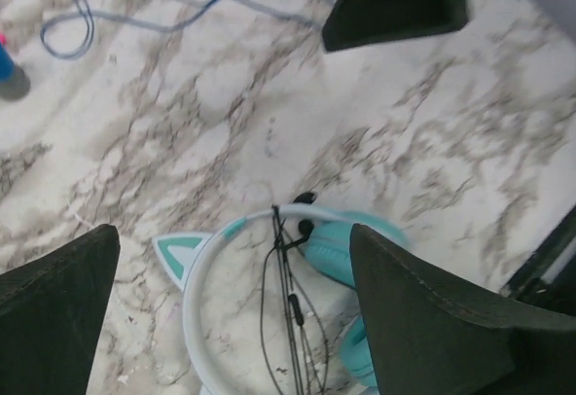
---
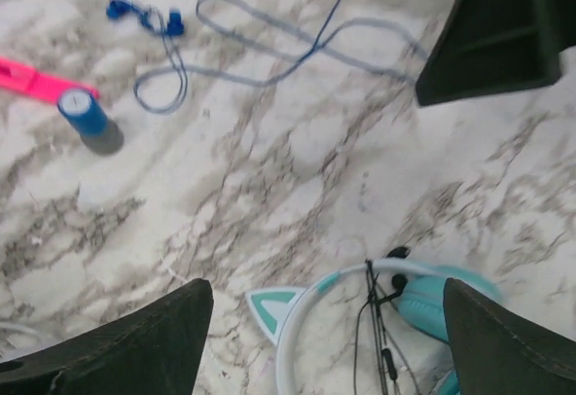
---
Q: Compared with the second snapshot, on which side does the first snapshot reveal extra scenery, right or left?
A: right
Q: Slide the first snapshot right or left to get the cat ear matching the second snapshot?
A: right
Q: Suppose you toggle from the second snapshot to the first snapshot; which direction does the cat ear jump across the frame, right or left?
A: left
